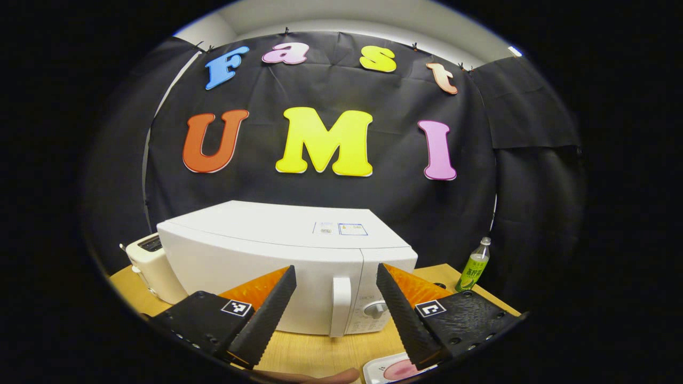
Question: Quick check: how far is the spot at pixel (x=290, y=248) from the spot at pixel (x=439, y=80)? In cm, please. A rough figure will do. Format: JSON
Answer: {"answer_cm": 112}

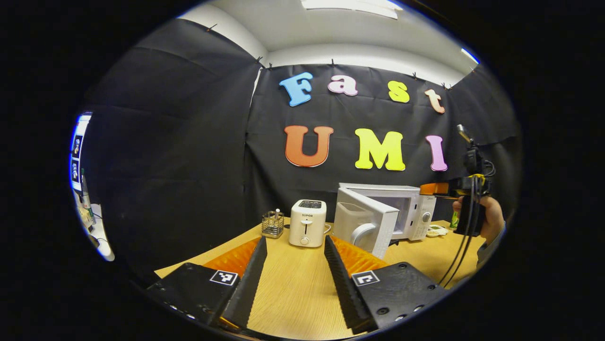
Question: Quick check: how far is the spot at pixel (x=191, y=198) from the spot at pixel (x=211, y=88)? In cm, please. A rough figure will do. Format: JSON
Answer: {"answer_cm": 74}

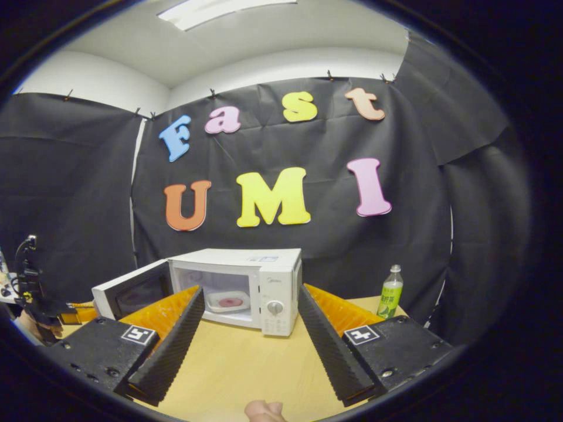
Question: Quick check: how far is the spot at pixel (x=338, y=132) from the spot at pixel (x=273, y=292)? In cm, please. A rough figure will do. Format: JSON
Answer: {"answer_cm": 84}

